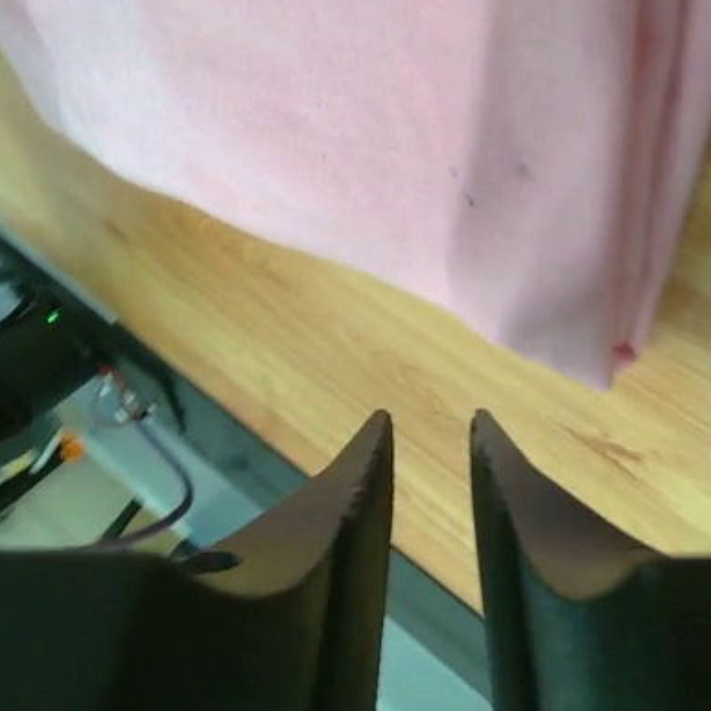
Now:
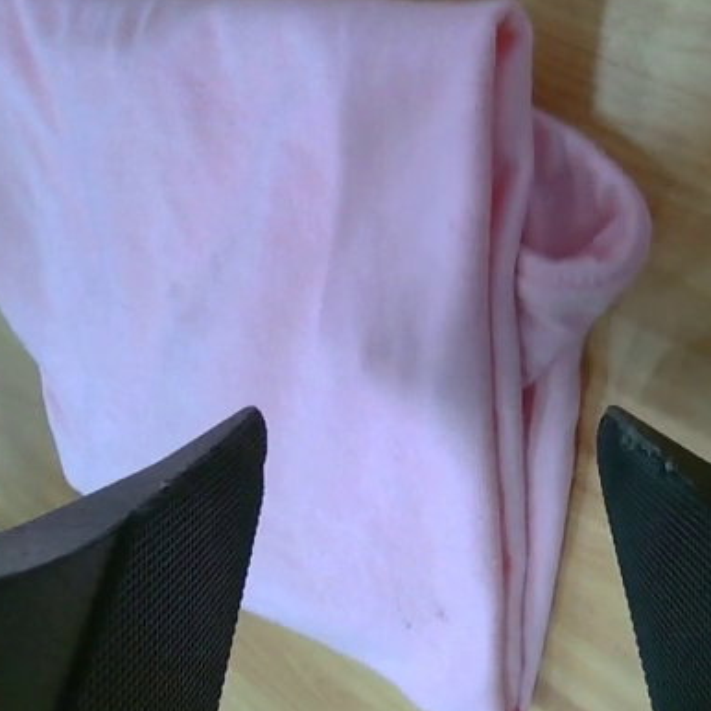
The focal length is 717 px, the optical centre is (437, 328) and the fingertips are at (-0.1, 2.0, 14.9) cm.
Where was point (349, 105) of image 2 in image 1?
out of view
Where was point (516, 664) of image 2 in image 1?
[637, 261]
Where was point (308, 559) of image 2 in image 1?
[313, 108]
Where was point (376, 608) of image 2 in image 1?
[421, 179]
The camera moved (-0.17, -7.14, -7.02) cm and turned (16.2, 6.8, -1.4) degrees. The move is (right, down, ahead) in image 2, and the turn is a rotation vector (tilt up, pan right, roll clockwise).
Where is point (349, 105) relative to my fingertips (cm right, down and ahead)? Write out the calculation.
In image 1: out of view, so can't triangulate
Depth ≈ 14.3 cm
Right of the camera = (x - centre x) × depth / focal length = (349 - 437) × 14.3 / 717 = -1.8 cm
Down from the camera = (y - centre y) × depth / focal length = (105 - 328) × 14.3 / 717 = -4.4 cm
Offset = (right, down, depth) - fingertips = (-1.8, -4.4, 14.3) - (-0.1, 2.0, 14.9) = (-1.7, -6.4, -0.6) cm
Would the fingertips close on that exact spot? no
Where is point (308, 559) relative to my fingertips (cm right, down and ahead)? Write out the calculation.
In image 1: (313, 108)
Lens distortion: small
Corrected for the turn = (313, 108) rotated by (-16.2, -6.8, 1.4) degrees = (233, 311)
Parallax in y = 311 - 559 = -248 px
Pixels from centre = 311 - 328 = -17 px
Depth = (focal length × move down - pixels from centre × move ahead) / parallax = (717 × (-7.14) - (-17) × (-7.02)) / (-248) = (-5119.38 - 119.34) / (-248) = -5238.72 / (-248) = 21.1 cm
Right of the camera = (x - centre x) × depth / focal length = (308 - 437) × 21.1 / 717 = -3.8 cm
Down from the camera = (y - centre y) × depth / focal length = (559 - 328) × 21.1 / 717 = 6.8 cm
Offset = (right, down, depth) - fingertips = (-3.8, 6.8, 21.1) - (-0.1, 2.0, 14.9) = (-3.7, 4.8, 6.2) cm
Would the fingertips close on that exact spot? no
